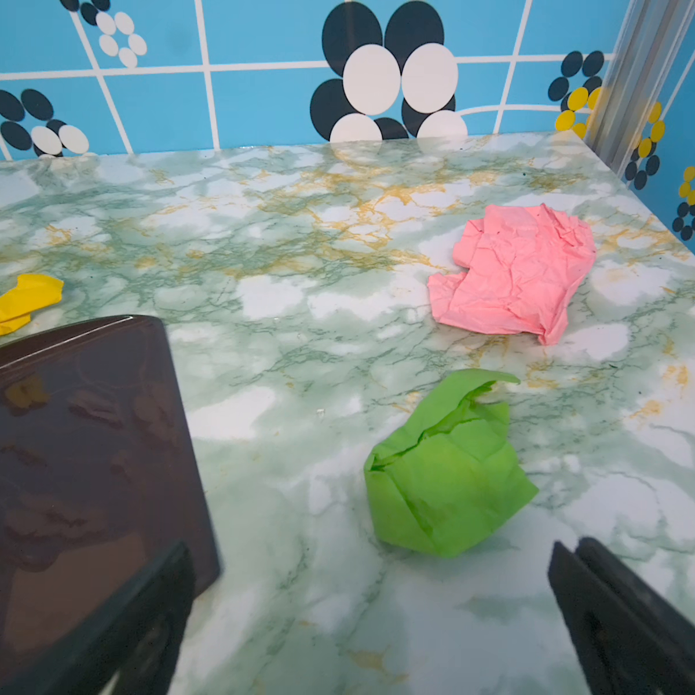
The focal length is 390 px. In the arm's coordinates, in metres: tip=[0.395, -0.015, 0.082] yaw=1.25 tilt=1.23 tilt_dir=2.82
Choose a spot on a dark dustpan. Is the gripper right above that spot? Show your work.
Dark dustpan: at (4, 469)
Where the gripper would land: (375, 619)
Error right in the picture: about -0.173 m
Error up in the picture: about 0.055 m
Picture right, in the arm's axes = (cos(yaw), sin(yaw)) = (cos(1.25), sin(1.25)) = (0.315, 0.949)
Picture up, in the arm's axes = (-sin(yaw), cos(yaw)) = (-0.949, 0.315)
Move = error right * picture right + error up * picture up = -0.173 * (0.315, 0.949) + 0.055 * (-0.949, 0.315) = (-0.107, -0.147) m
New position = tip + move = (0.395, -0.015) + (-0.107, -0.147) = (0.288, -0.162) m
Distance to move = sqrt((-0.107)^2 + (-0.147)^2) = 0.182 m
Lined up (within 0.02 m)? 0.182 >= 0.02, so no
